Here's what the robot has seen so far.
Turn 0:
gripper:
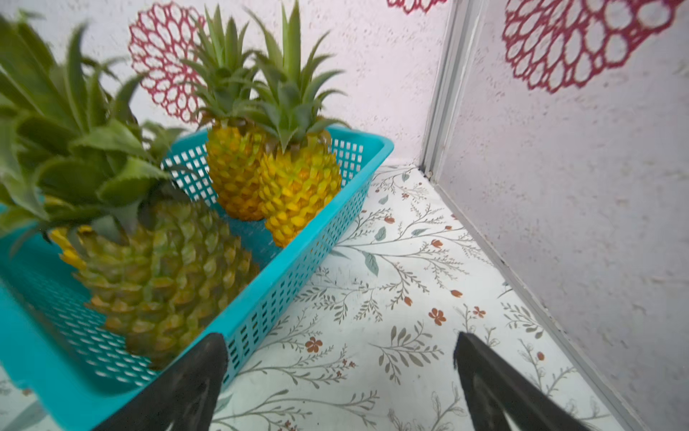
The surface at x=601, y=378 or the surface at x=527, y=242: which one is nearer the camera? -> The surface at x=601, y=378, I think.
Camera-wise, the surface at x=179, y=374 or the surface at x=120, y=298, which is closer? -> The surface at x=179, y=374 is closest.
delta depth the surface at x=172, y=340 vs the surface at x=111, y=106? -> I'd say 2.1 centimetres.
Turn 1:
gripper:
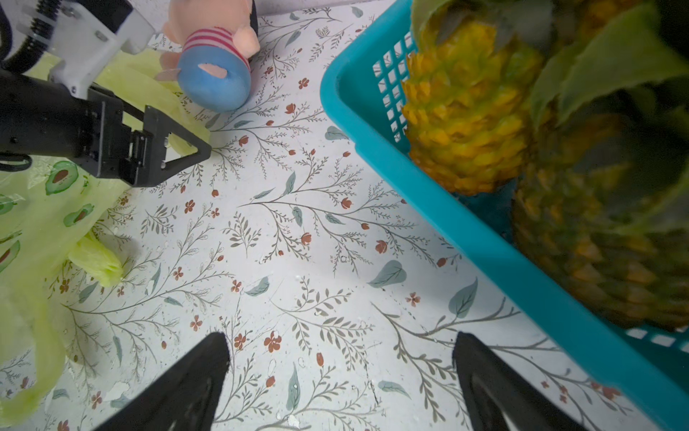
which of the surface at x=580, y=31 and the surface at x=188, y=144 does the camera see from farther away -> The surface at x=188, y=144, it's more distant.
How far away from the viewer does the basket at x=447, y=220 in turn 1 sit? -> Somewhere near 11.3 centimetres.
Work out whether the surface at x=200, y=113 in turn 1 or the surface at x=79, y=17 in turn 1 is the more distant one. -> I'd go with the surface at x=200, y=113 in turn 1.
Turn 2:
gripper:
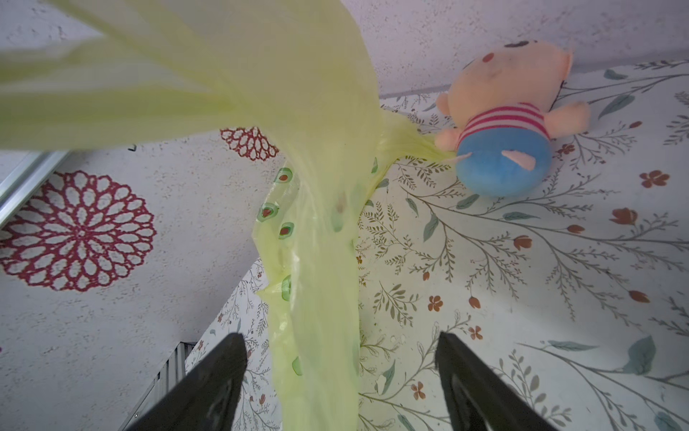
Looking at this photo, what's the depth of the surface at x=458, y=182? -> Around 32.8 centimetres.
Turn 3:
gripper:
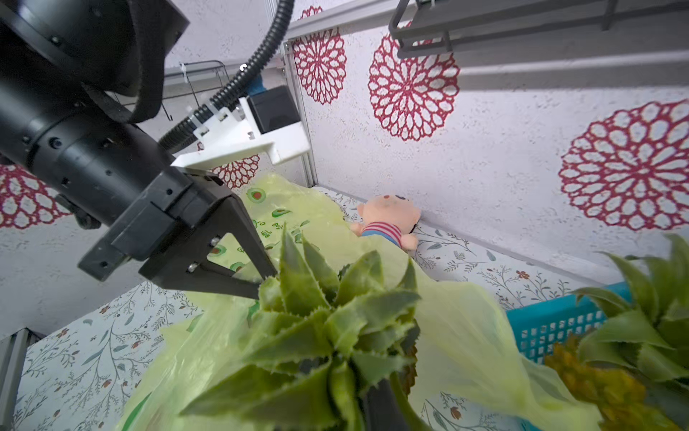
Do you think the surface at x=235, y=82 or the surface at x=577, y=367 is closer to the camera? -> The surface at x=235, y=82 is nearer the lens.
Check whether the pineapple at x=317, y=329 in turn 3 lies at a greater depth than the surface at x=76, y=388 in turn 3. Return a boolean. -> False
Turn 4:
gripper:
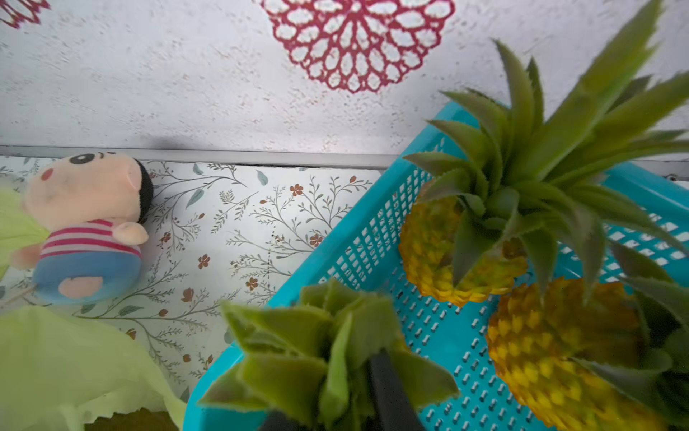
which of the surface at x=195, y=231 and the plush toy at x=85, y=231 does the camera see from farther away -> The surface at x=195, y=231 is further.
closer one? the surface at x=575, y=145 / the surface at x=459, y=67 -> The surface at x=575, y=145.
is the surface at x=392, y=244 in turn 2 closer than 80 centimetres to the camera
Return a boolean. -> True
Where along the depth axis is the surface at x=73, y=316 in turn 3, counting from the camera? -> The surface at x=73, y=316 in turn 3 sits about 53.6 centimetres away.
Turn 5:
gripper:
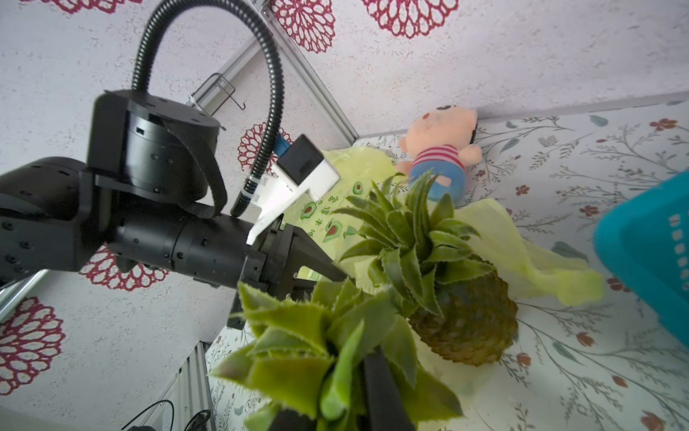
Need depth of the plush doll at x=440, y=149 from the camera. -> Depth: 37.7 centimetres.
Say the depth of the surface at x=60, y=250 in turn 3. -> Around 49.5 centimetres.
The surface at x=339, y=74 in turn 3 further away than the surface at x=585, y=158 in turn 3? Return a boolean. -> True
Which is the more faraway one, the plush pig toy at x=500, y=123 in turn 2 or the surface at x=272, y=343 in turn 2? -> The surface at x=272, y=343 in turn 2 is further.
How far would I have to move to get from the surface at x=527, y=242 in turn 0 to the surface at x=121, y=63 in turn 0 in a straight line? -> Close to 67.8 centimetres.
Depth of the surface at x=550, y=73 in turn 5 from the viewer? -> 37.4 centimetres, roughly.
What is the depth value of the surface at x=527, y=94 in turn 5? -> It's roughly 41.7 centimetres from the lens.
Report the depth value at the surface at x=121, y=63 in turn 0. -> About 39.5 centimetres.
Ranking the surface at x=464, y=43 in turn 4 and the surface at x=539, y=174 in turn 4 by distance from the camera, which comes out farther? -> That's the surface at x=464, y=43 in turn 4.
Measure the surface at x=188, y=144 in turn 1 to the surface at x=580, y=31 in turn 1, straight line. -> About 31.1 centimetres, straight-line.
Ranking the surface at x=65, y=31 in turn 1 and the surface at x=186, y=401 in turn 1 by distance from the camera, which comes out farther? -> The surface at x=65, y=31 in turn 1 is further away.
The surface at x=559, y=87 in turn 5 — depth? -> Maybe 38.0 centimetres.
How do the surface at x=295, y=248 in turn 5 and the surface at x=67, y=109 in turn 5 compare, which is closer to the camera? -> Going with the surface at x=295, y=248 in turn 5.
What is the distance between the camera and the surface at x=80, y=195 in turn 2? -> I'd estimate 41.9 centimetres.
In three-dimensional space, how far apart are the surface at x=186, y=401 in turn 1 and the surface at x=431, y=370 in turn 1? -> That's roughly 17.1 centimetres.
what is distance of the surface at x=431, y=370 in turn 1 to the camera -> About 18.5 centimetres.
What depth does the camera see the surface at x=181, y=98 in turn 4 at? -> The depth is 32.7 centimetres.
